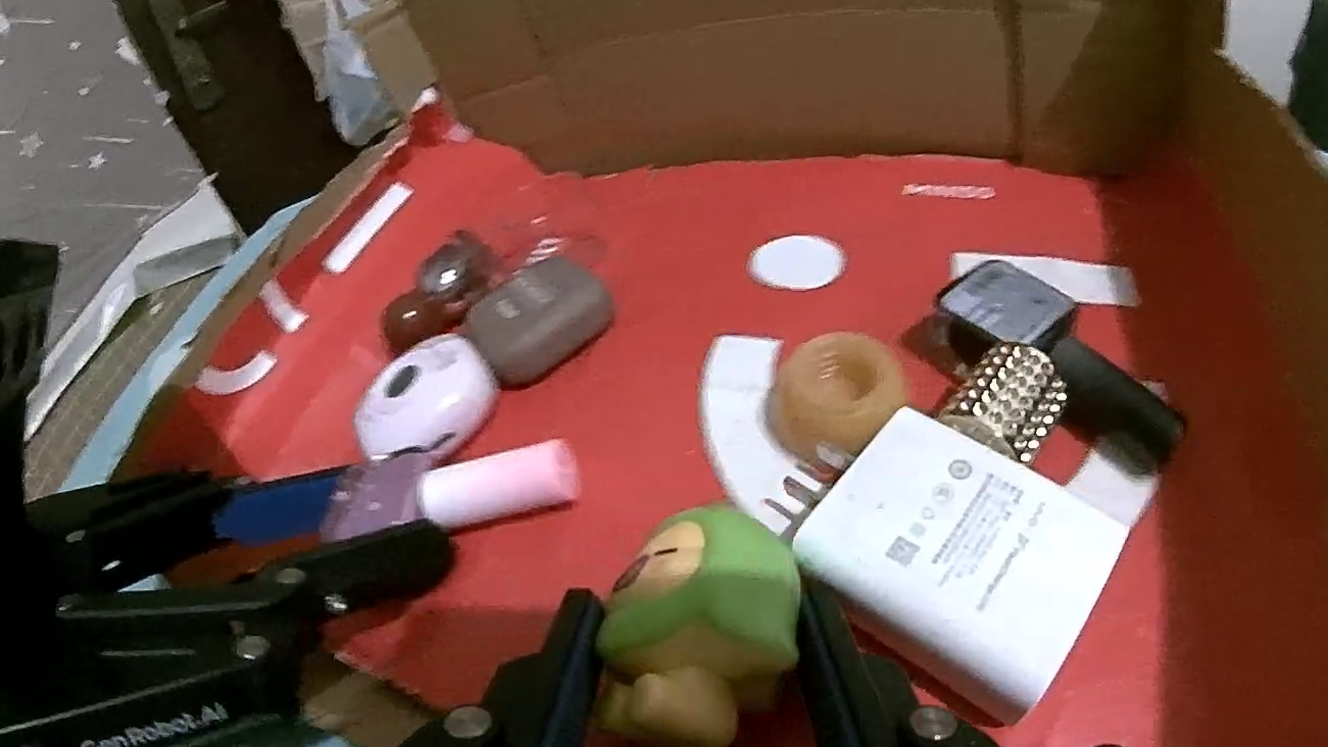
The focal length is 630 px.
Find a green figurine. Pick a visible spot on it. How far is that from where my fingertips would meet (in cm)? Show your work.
Where the fingertips would meet: pixel (701, 619), depth ≈ 12.9 cm
Green figurine: pixel (696, 639), depth ≈ 9.8 cm
Forward = object depth − fingertip depth = 9.8 − 12.9 = -3.1 cm
Right of the fingertips ≈ -0.1 cm
Down from the fingertips ≈ -0.5 cm
Distance = √(forward² + right² + down²) = √((-3.1)² + (-0.1)² + (-0.5)²) = 3.1 cm
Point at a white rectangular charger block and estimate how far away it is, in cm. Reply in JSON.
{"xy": [980, 565], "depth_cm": 10.4}
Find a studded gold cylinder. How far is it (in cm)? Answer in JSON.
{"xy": [1009, 404], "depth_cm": 13.2}
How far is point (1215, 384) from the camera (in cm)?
12.9
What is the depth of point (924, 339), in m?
0.18
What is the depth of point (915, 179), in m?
0.23
